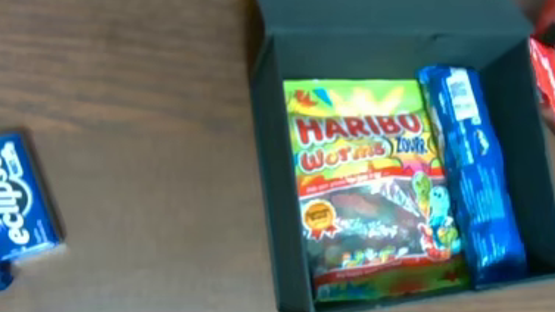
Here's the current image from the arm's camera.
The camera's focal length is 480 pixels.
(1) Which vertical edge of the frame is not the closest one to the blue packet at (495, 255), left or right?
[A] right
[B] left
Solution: B
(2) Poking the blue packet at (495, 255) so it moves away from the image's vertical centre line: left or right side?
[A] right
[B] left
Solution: B
